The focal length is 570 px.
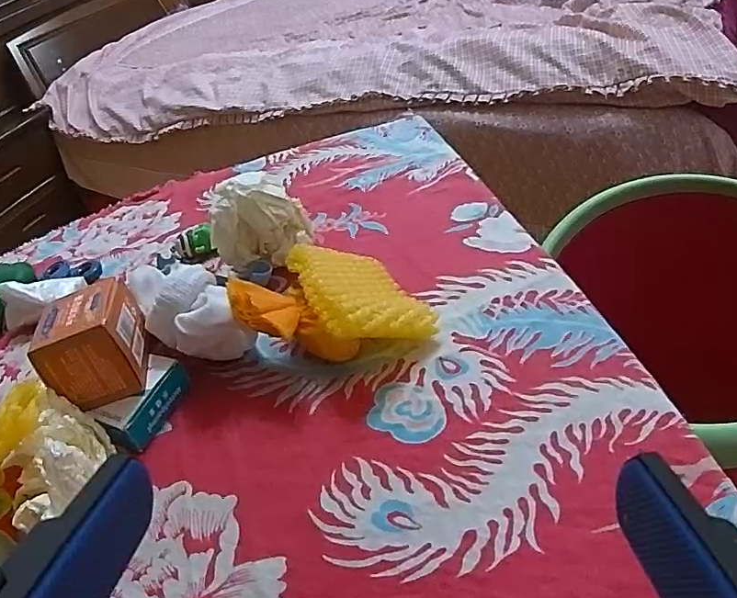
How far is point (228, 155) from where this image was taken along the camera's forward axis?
1.17 metres

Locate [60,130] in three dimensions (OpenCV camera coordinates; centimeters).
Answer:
(-98.9, -53.6, 155.7)

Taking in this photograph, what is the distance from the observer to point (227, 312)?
262 millimetres

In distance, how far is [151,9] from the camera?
6.724 feet

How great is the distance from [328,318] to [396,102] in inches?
28.15

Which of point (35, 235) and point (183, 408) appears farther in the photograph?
point (35, 235)

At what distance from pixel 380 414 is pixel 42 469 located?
0.15 m

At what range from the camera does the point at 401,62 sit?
927 mm

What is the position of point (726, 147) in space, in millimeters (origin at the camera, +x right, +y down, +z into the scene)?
(495, -210, 648)

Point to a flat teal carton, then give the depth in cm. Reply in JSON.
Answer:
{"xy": [150, 408], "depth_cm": 26.2}

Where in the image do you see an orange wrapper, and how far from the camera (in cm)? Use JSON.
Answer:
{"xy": [277, 317], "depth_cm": 25.8}

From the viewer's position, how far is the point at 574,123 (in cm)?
72.8

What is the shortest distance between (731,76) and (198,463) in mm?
774

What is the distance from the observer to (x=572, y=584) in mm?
163

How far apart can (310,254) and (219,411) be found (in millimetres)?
92

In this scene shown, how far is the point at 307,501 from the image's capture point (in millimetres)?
218

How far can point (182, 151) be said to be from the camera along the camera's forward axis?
49.48 inches

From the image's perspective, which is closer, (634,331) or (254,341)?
(254,341)

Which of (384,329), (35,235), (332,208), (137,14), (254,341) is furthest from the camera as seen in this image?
(137,14)
